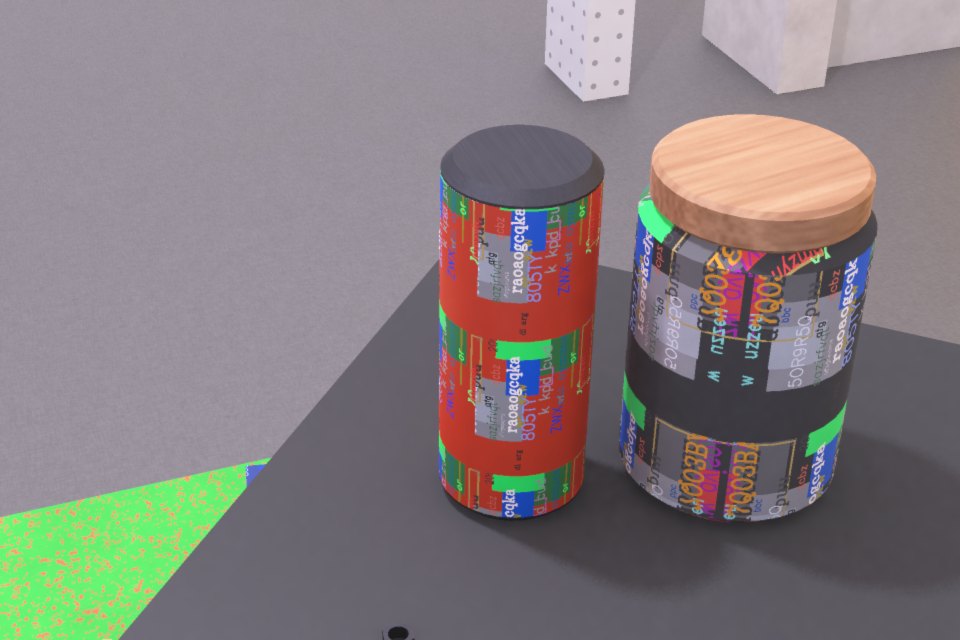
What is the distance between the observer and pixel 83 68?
314.6cm

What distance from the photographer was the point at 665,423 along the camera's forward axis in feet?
1.79

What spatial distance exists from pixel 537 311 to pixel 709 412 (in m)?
0.07

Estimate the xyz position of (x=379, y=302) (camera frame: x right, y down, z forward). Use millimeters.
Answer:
(-156, -27, 2441)

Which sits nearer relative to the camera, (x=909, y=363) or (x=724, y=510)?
(x=724, y=510)

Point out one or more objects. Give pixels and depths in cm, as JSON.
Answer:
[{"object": "can", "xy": [516, 317], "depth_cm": 50.9}]

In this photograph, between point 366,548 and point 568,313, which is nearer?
point 568,313

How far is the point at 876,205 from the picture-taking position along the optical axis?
272.8 cm

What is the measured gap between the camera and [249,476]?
1.05m

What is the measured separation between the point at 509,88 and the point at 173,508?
2139 mm

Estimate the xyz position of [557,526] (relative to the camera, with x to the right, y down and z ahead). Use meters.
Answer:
(0.027, 0.073, 0.559)

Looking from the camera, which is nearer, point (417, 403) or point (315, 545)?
point (315, 545)

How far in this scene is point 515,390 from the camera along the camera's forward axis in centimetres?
52.5

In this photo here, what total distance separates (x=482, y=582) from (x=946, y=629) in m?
0.15

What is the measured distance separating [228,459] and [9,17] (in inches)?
64.58

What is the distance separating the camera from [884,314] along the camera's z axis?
243.7 centimetres

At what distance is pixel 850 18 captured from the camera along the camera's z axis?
3158mm

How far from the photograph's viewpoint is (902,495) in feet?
1.89
